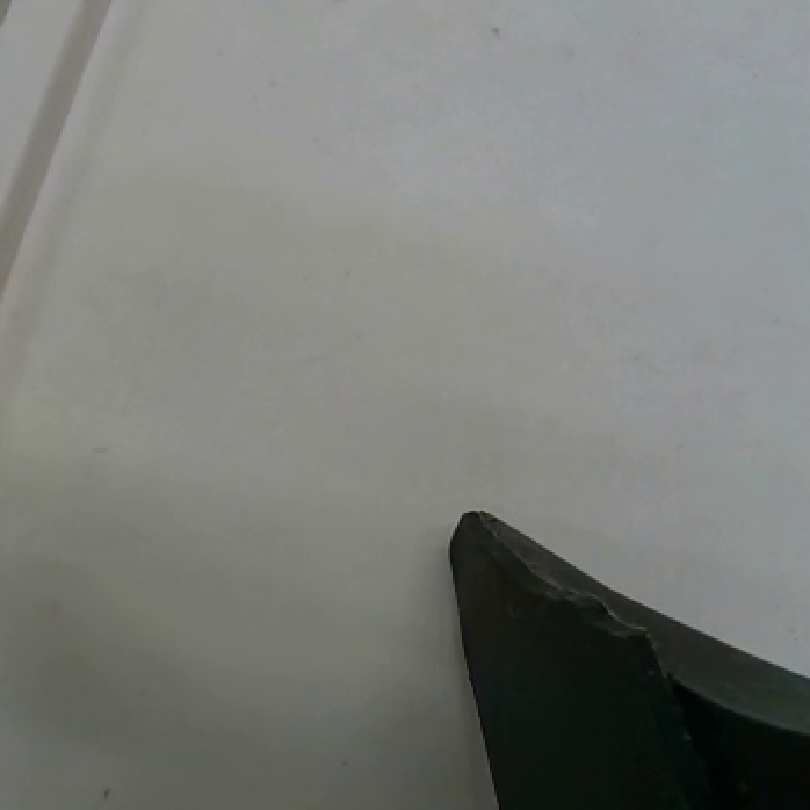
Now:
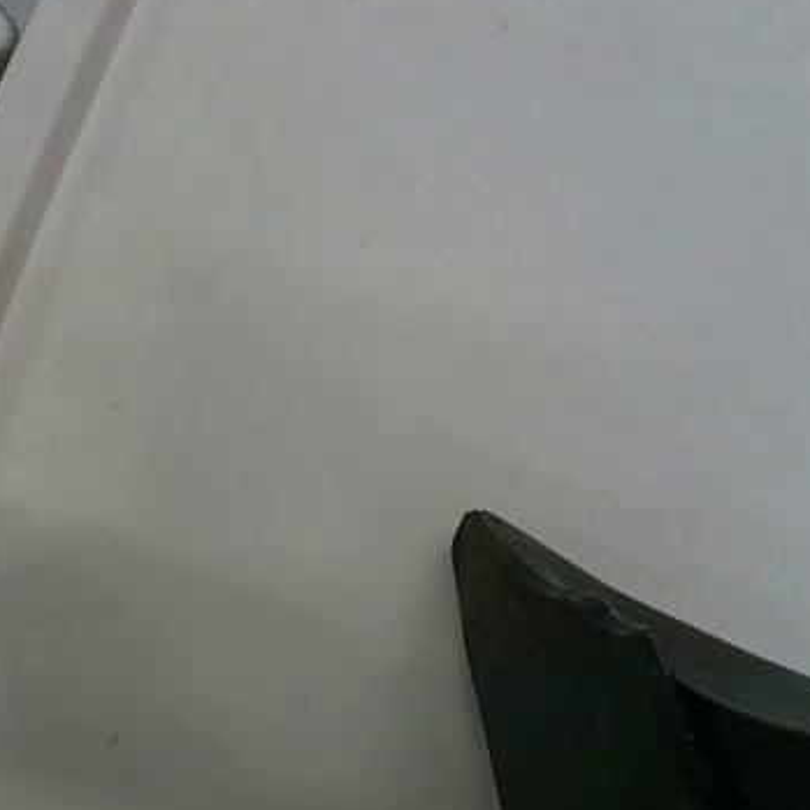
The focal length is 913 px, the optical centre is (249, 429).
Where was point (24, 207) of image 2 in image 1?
[1, 232]
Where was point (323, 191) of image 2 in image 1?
[311, 210]
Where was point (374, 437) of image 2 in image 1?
[362, 472]
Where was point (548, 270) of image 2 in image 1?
[543, 294]
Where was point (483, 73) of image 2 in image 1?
[479, 79]
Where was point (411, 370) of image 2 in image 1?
[401, 401]
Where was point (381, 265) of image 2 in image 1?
[371, 289]
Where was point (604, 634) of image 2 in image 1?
on the gripper
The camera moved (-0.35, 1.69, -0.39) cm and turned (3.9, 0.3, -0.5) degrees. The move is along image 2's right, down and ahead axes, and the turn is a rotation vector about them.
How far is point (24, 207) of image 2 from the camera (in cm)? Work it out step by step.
In image 1: (1, 232)
Lens distortion: small
Without the rotation = (1, 232) rotated by (-3.9, -0.3, 0.5) degrees = (0, 294)
Disparity in y = 294 - 207 = 87 px
Pixels from centre = 294 - 429 = -135 px
Depth = (focal length · move down - pixels from centre · move ahead) / disparity = (913 · 1.69 - (-135) · (-0.39)) / 87 = (1542.97 - 52.65) / 87 = 1490.32 / 87 = 17.1 cm
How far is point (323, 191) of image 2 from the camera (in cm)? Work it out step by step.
In image 1: (311, 210)
Lens distortion: small
Without the rotation = (311, 210) rotated by (-3.9, -0.3, 0.5) degrees = (307, 275)
Disparity in y = 275 - 191 = 84 px
Pixels from centre = 275 - 429 = -154 px
Depth = (focal length · move down - pixels from centre · move ahead) / disparity = (913 · 1.69 - (-154) · (-0.39)) / 84 = (1542.97 - 60.06) / 84 = 1482.91 / 84 = 17.7 cm
